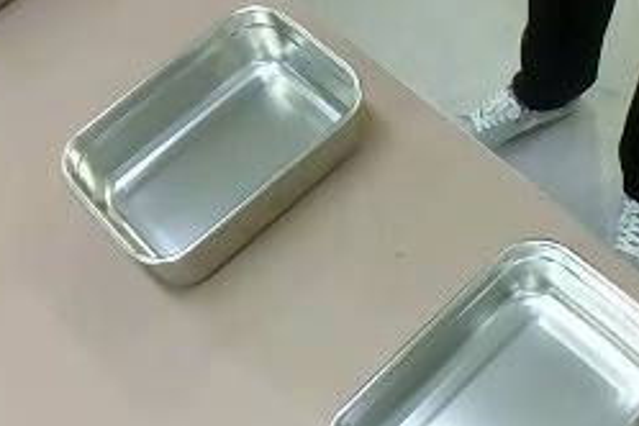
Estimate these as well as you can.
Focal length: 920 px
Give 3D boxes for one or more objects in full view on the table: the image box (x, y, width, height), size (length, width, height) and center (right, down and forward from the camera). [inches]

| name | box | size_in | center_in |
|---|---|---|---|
| rectangular metal tray | [62, 8, 300, 277] | [7.4, 5.6, 2.0] | [-2.5, -1.7, 24.3] |

